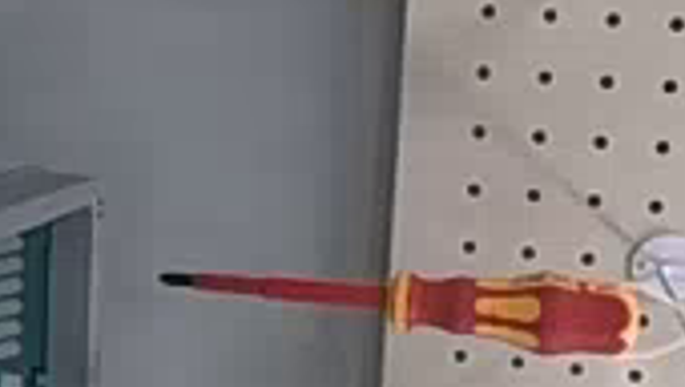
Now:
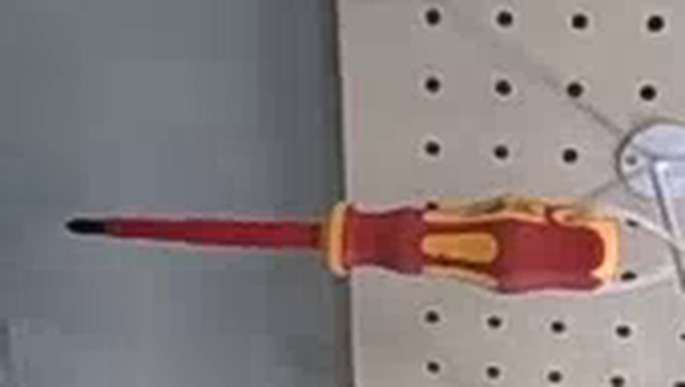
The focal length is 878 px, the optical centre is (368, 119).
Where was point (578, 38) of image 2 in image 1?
[599, 157]
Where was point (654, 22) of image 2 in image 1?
[662, 146]
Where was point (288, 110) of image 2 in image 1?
[336, 214]
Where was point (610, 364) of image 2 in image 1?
out of view
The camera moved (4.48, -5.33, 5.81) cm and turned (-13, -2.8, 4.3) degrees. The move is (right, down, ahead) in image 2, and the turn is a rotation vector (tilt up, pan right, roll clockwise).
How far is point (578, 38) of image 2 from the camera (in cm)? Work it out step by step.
In image 1: (599, 157)
Lens distortion: small
Without the rotation = (599, 157) rotated by (13, 2.8, -4.3) degrees = (645, -65)
Shift in y = -65 − 38 = -103 px
Pixels from centre = -65 − 119 = -184 px
Depth = (focal length × move down − pixels from centre × move ahead) ÷ shift = (878 × (-5.33) − (-184) × 5.81) ÷ (-103) = (-4679.74 − (-1069.04)) ÷ (-103) = -3610.7 ÷ (-103) = 35.1 cm
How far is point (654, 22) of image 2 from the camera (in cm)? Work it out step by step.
In image 1: (662, 146)
Lens distortion: small
Without the rotation = (662, 146) rotated by (13, 2.8, -4.3) degrees = (711, -82)
Shift in y = -82 − 22 = -104 px
Pixels from centre = -82 − 119 = -201 px
Depth = (focal length × move down − pixels from centre × move ahead) ÷ shift = (878 × (-5.33) − (-201) × 5.81) ÷ (-104) = (-4679.74 − (-1167.81)) ÷ (-104) = -3511.93 ÷ (-104) = 33.8 cm
